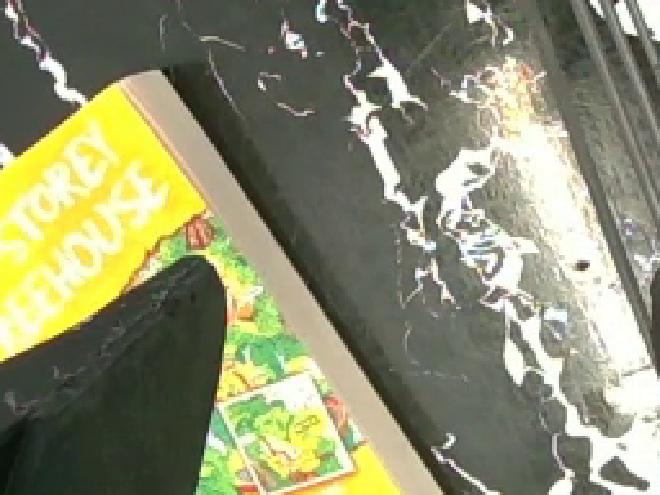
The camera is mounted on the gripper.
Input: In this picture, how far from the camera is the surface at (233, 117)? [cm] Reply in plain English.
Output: Looks like 36.2 centimeters.
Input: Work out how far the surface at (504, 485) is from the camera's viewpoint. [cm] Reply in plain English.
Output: 36.7 centimeters from the camera.
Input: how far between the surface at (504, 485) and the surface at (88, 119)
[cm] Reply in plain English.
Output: It comes to 19.4 centimeters.
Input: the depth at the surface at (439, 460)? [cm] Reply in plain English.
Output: Depth: 37.3 centimeters.
